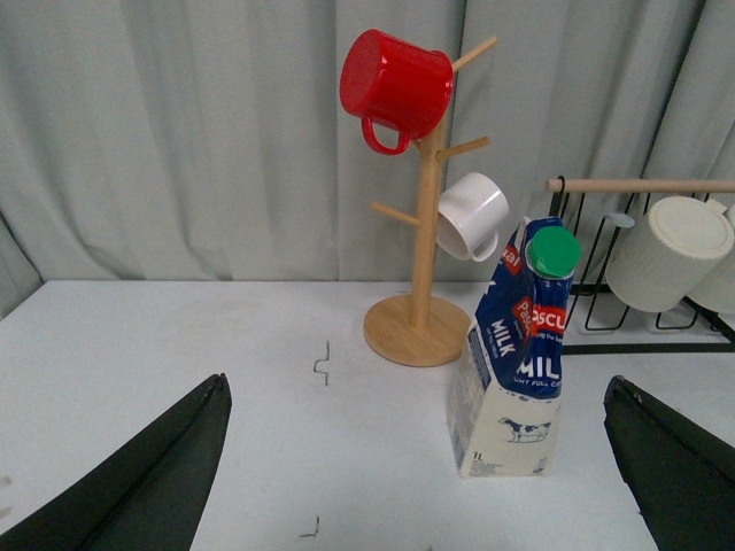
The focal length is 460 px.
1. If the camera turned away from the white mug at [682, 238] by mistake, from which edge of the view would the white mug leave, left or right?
right
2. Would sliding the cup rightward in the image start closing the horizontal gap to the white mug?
yes
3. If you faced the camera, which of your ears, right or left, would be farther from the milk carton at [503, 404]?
right
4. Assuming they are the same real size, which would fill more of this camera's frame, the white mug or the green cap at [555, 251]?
the green cap
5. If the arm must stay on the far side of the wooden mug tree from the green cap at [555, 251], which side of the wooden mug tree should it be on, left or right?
left
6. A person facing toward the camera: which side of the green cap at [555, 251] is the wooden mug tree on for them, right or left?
right
